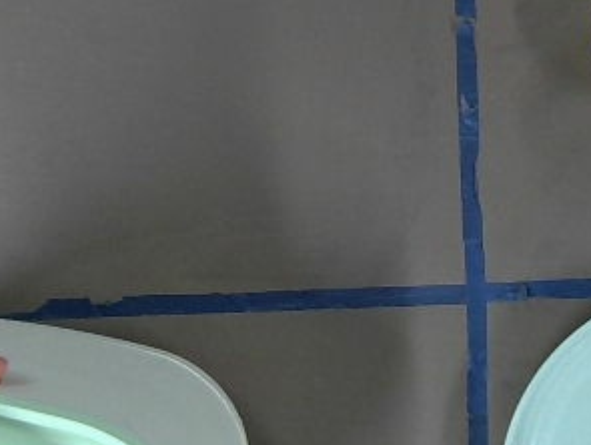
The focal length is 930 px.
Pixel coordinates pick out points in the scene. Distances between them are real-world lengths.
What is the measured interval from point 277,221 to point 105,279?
9.0cm

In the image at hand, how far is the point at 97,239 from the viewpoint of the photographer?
0.471 meters

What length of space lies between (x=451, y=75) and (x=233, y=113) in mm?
108

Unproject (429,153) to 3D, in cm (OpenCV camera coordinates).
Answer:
(6.6, -3.4, 45.1)

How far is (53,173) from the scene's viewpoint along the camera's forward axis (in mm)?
471

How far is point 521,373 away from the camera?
0.455 metres

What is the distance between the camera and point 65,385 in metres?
0.355

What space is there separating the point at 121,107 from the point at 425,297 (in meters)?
0.175

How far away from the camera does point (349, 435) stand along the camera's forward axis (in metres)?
0.467

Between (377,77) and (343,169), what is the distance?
0.048 meters

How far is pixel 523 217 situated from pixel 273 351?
14.2 centimetres

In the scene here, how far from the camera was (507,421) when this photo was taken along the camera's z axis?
0.458 m

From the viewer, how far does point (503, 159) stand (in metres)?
0.447

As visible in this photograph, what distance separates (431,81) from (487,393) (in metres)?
0.159

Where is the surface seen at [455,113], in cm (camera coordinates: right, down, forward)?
(7.8, -5.4, 44.8)

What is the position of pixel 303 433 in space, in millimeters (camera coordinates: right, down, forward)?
(4, 107, 469)

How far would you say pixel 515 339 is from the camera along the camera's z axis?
1.490 ft

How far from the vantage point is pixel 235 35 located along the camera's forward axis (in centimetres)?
45.6
